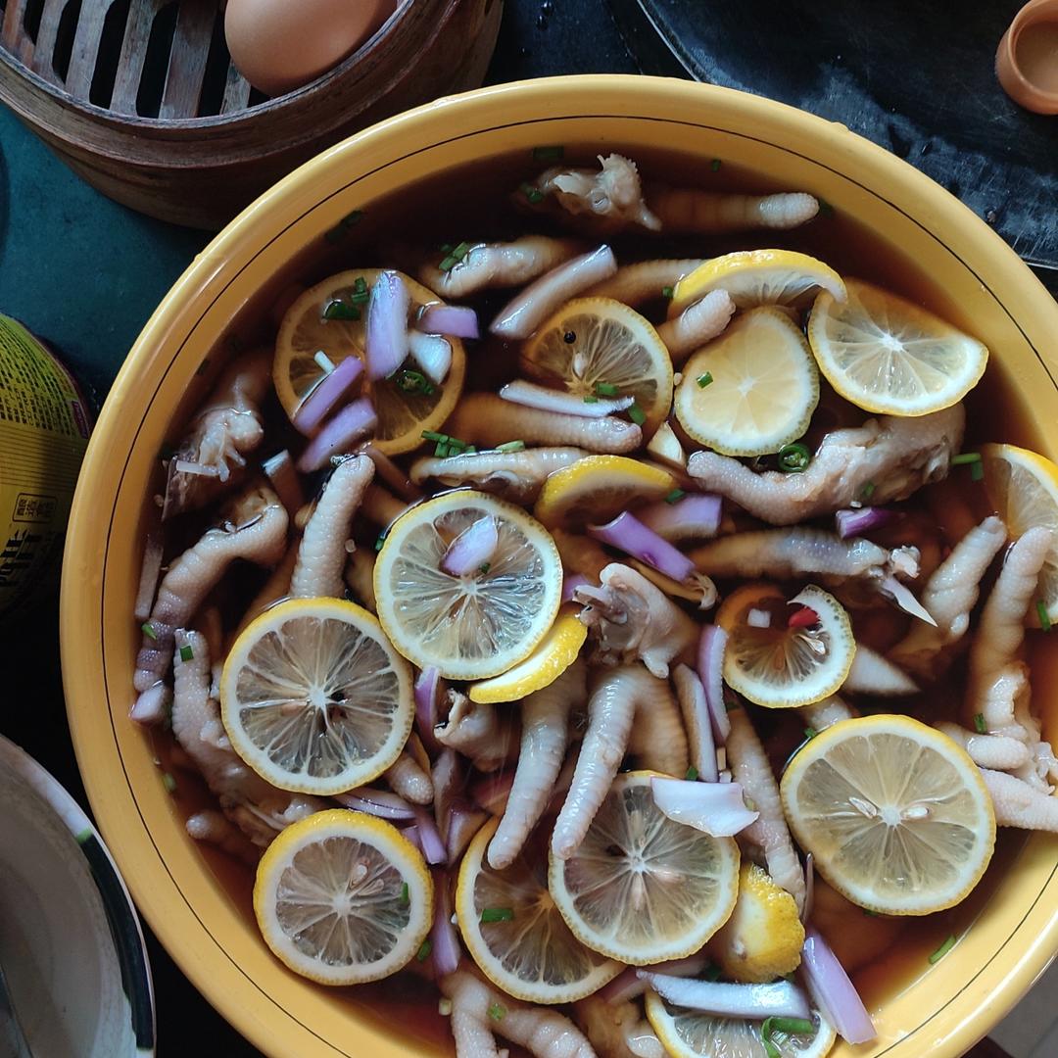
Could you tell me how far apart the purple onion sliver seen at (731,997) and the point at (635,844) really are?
I'd say 45 millimeters.
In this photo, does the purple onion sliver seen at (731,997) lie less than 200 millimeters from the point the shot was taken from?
no
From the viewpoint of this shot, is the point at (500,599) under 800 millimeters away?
yes
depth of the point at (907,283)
About 404 millimeters.
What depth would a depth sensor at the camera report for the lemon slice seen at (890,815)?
That's 383 millimeters.
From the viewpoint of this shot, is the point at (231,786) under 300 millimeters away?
no
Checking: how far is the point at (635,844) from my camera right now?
It's roughly 388 millimeters from the lens.
